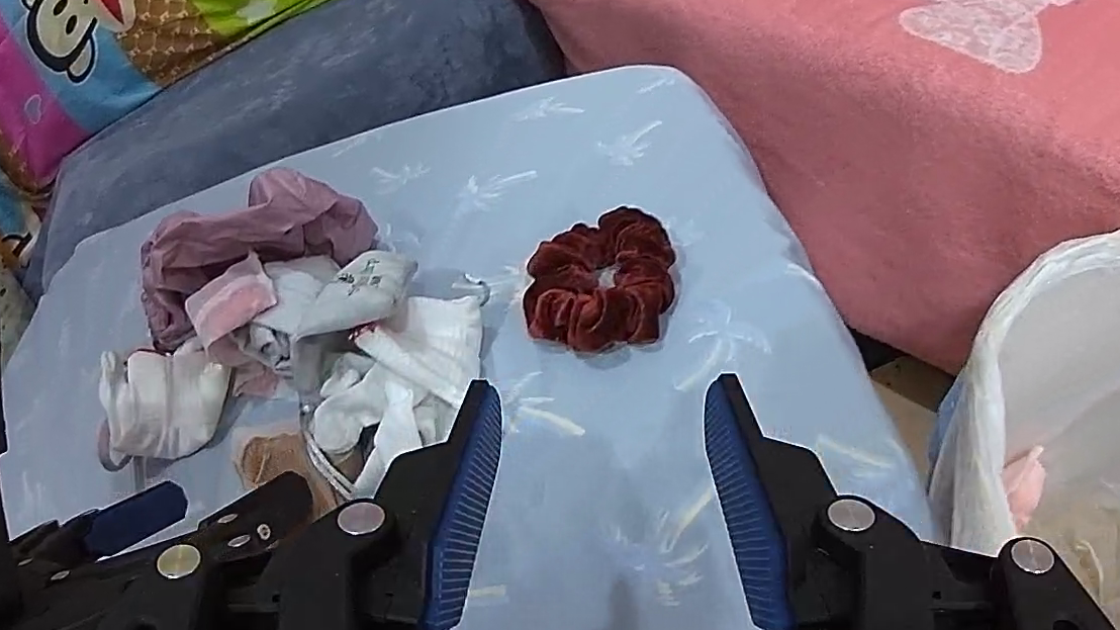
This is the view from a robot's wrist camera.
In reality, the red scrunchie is 6.7 cm wide.
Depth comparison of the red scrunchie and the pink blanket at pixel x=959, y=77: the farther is the pink blanket.
